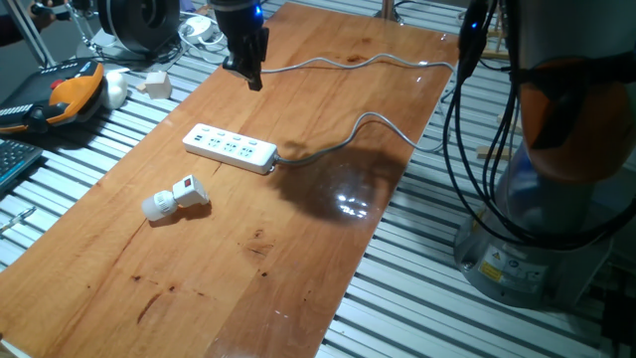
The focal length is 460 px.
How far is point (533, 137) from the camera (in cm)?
51.7
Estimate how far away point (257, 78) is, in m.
0.84
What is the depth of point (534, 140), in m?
0.52
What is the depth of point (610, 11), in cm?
44.4
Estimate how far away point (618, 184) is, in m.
0.52
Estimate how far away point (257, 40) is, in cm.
77.8
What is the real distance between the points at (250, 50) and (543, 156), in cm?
48.2
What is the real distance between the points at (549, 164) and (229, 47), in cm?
50.8
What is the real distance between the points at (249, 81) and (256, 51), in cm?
5.5
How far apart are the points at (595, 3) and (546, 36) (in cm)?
5.0
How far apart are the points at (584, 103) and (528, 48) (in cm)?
8.3
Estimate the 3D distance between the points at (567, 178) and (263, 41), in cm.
54.2
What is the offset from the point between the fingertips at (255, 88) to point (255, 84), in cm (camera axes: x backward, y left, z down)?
2.3, -0.3, -0.3
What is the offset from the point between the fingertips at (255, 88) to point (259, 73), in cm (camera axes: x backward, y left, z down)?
2.2, -1.0, -2.3
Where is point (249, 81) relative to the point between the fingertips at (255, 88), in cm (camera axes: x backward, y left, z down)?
3.2, 0.6, -0.6
